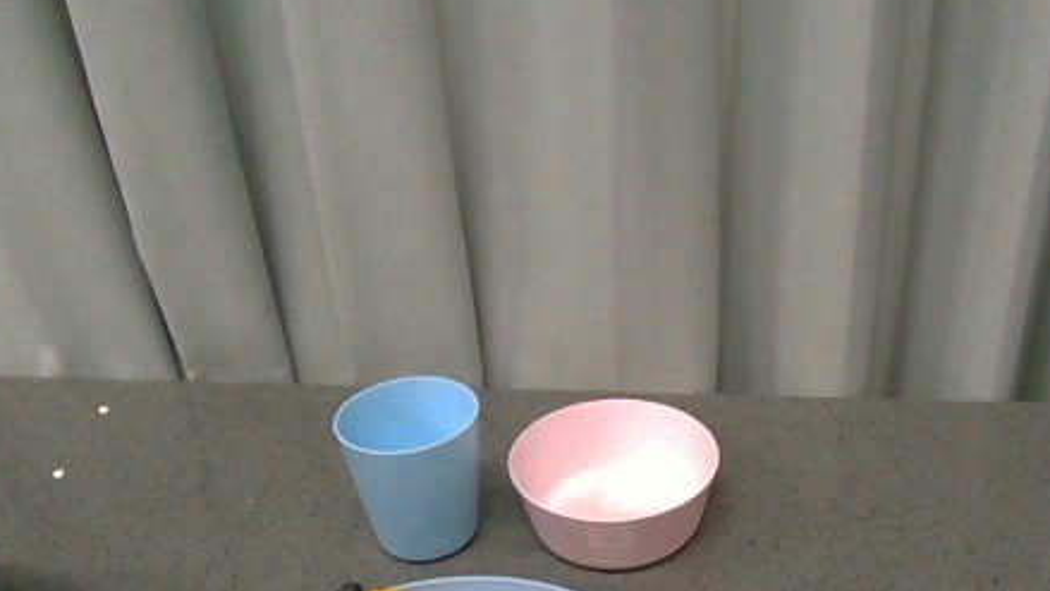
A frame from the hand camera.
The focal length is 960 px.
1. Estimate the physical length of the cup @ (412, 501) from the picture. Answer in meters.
close to 0.101 meters
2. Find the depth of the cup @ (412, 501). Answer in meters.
Maybe 0.503 meters.
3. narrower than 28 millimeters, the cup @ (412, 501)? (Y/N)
N
